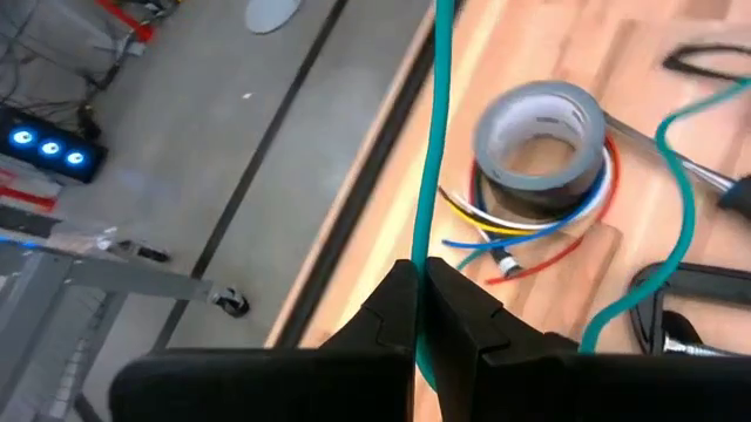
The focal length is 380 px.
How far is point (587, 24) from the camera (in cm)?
41.6
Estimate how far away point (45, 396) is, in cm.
112.0
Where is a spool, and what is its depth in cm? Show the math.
Position in the image: (548, 109)
Edges: (539, 82), (539, 217)
Size in the image = 217 − 82 = 135 px
True size ≈ 12.2 cm
Distance from the camera = focal length × true size ÷ size in the image = 380 × 12.2 ÷ 135 = 34.3 cm
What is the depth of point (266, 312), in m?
1.470
